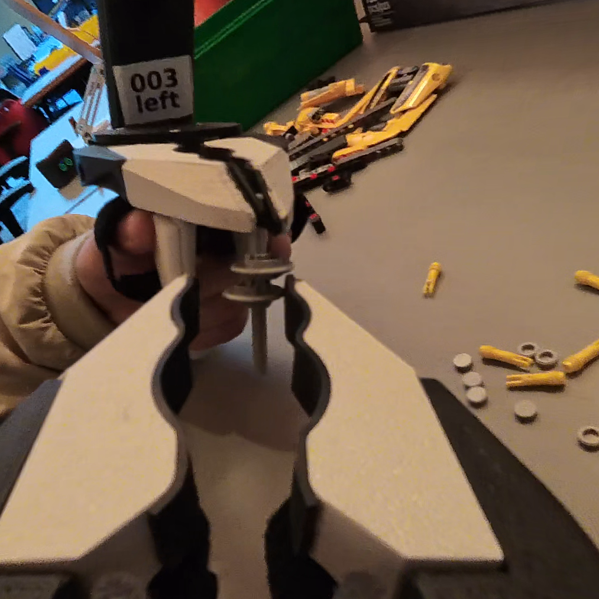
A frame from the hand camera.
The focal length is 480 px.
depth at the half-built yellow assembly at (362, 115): 43.7 cm
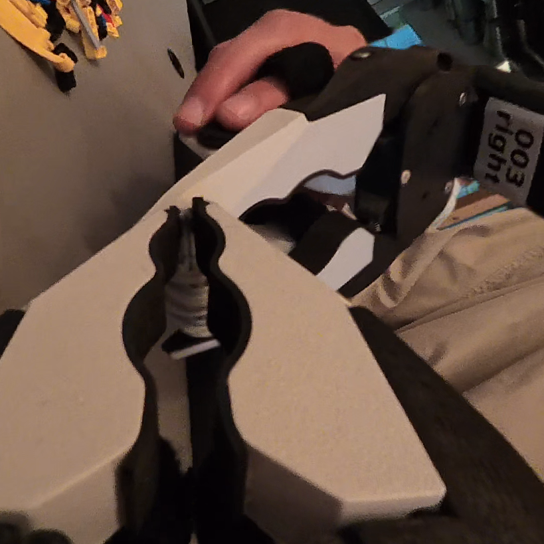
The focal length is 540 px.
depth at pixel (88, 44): 33.1 cm
